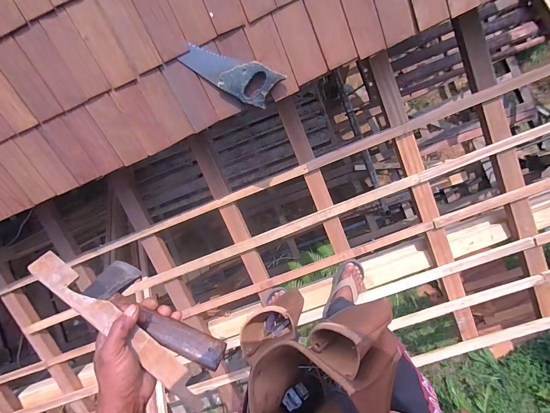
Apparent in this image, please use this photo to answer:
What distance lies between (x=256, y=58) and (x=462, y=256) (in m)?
1.142

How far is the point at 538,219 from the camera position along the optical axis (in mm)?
1130

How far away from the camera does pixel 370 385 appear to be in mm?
332

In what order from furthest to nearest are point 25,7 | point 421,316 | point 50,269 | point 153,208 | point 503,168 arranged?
point 153,208, point 421,316, point 503,168, point 25,7, point 50,269

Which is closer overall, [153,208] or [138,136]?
[138,136]

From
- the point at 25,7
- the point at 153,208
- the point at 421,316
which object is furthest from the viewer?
the point at 153,208

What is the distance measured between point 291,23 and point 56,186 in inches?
33.01

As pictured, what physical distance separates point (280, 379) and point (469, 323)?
1.144 metres

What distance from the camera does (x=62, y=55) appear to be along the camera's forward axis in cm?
75.3

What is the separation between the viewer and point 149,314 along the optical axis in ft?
1.380

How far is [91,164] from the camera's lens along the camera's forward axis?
876 millimetres

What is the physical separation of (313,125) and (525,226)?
3.860ft

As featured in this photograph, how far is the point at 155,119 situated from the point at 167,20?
24.9 cm

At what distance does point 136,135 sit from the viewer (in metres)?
0.842

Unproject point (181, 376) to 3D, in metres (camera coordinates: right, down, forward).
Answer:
(-0.126, 0.227, 0.389)

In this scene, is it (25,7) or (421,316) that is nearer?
(25,7)

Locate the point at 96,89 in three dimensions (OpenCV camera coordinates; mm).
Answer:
(-487, -319, 789)

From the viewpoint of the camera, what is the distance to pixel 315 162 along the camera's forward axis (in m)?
1.109

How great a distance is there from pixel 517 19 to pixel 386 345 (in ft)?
7.175

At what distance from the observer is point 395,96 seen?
105.0 cm

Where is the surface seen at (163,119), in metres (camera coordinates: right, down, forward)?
(-0.318, -0.248, 0.828)

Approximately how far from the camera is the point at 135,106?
811 mm

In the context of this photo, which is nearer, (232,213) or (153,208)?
(232,213)
